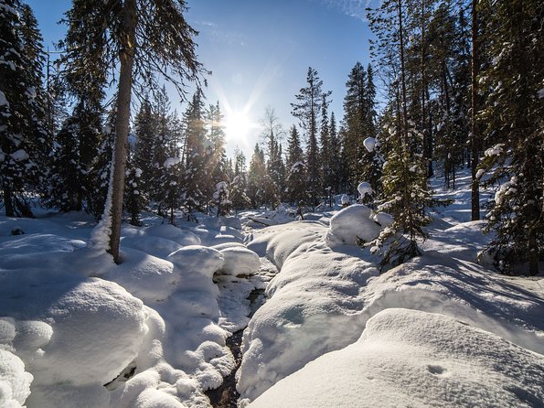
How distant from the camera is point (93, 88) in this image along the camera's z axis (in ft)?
26.1

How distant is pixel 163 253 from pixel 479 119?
11763 millimetres

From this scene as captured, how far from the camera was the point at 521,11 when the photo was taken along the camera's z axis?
20.8 ft

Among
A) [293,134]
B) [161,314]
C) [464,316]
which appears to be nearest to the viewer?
[464,316]

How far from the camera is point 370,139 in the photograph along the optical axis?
15.6 meters

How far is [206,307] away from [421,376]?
232 inches

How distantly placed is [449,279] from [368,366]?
348 cm

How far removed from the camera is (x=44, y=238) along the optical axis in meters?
8.12

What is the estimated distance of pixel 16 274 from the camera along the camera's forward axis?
16.2ft

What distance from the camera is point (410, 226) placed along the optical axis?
6.65 meters

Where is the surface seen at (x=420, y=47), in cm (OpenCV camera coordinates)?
(749, -794, 1301)

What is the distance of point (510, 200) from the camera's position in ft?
22.2

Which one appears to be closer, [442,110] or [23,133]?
[23,133]

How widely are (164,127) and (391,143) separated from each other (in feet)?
71.6

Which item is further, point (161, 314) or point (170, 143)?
point (170, 143)

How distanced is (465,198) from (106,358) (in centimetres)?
2180

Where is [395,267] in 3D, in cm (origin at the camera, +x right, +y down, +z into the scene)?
(323, 167, 671)

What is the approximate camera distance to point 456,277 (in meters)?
5.56

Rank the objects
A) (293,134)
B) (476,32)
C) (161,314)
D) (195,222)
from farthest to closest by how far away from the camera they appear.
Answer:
1. (293,134)
2. (195,222)
3. (476,32)
4. (161,314)

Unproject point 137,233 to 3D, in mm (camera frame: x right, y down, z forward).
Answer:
(-6813, 1509, 12789)

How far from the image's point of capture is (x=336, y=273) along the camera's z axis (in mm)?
7364

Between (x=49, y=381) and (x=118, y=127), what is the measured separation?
20.4ft

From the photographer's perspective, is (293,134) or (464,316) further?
(293,134)
